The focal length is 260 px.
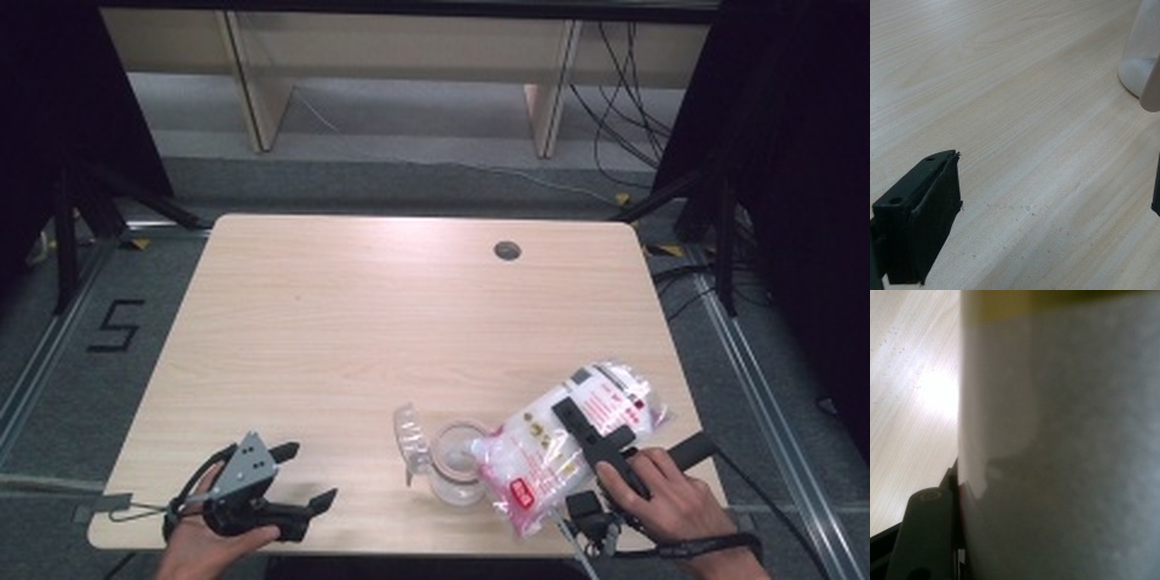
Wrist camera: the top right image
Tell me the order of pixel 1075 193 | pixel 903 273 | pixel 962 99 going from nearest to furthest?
1. pixel 903 273
2. pixel 1075 193
3. pixel 962 99

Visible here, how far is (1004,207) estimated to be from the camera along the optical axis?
0.513 feet

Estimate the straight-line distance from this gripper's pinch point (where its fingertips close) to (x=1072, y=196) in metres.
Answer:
0.056

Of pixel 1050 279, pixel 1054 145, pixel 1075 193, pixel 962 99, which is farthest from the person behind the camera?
pixel 962 99

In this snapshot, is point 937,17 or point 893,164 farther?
point 937,17

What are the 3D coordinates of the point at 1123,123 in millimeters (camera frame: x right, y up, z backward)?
(84, 16, -198)

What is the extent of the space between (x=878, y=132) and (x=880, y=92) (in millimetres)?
44

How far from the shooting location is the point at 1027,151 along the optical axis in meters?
0.182

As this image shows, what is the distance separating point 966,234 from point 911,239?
0.278 ft

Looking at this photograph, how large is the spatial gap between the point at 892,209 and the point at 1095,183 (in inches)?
5.10

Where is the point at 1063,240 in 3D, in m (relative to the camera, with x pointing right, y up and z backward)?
(0.027, -0.053, -0.143)

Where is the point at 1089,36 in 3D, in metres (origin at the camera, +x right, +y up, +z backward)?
(0.081, 0.118, -0.280)

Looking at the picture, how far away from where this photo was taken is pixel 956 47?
0.864 ft

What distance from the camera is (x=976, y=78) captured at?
9.11 inches

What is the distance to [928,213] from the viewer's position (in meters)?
0.074

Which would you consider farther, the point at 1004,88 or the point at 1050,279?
the point at 1004,88

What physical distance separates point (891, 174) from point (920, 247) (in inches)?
4.52

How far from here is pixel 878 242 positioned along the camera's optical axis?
6.5cm

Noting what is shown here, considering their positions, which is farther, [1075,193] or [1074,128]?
[1074,128]

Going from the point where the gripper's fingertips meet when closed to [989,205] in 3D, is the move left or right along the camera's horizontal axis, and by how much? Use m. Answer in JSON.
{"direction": "left", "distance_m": 0.034}

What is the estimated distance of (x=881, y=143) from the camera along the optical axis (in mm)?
188

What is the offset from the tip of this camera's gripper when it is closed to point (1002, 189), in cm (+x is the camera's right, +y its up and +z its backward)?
(-2.7, -2.0, -5.2)

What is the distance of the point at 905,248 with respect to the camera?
66 mm

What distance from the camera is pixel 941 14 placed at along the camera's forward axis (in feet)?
1.005

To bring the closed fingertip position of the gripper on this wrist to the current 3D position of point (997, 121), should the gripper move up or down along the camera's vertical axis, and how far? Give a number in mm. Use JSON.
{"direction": "up", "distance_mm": 25}

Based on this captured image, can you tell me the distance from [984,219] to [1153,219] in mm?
100

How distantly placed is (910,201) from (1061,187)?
11.2 centimetres
